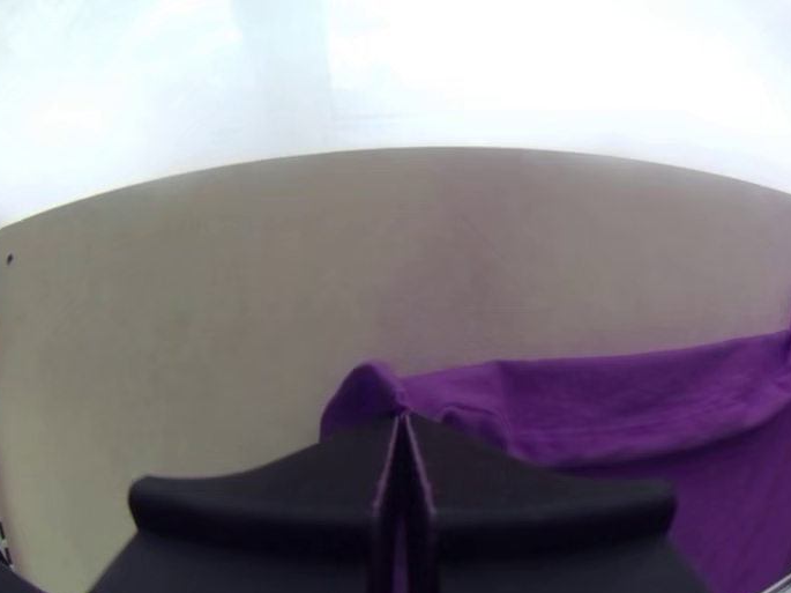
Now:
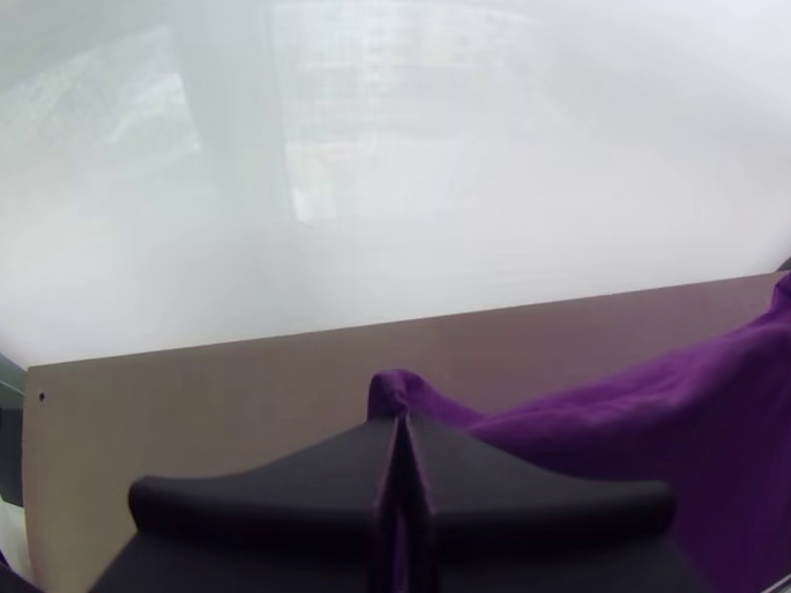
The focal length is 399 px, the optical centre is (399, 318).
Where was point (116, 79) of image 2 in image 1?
out of view
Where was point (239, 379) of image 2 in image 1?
[238, 208]
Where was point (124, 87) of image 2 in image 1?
out of view
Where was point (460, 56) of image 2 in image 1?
out of view
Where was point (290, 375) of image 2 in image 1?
[307, 202]
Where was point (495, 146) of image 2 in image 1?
out of view
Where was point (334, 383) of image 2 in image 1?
[366, 214]
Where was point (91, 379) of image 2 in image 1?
[62, 228]
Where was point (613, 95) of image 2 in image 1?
out of view
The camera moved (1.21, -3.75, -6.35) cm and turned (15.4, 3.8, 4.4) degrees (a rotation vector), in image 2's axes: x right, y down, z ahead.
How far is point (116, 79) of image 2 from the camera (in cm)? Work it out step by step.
Same point in image 1: out of view, so can't triangulate
Depth: about 23.2 cm
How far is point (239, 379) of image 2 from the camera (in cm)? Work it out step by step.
Same point in image 1: (238, 208)
Lens distortion: too large to triangulate
Depth: about 23.9 cm
